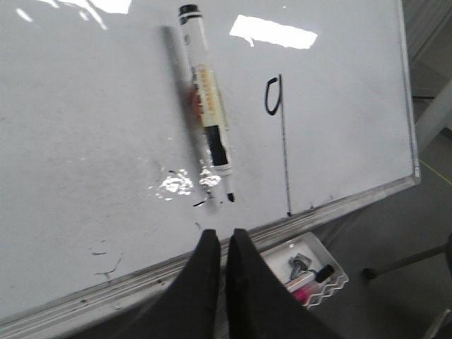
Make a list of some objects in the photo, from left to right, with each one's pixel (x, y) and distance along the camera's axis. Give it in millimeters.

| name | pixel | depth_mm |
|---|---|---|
| white marker | [210, 103] | 234 |
| white plastic tray | [277, 258] | 540 |

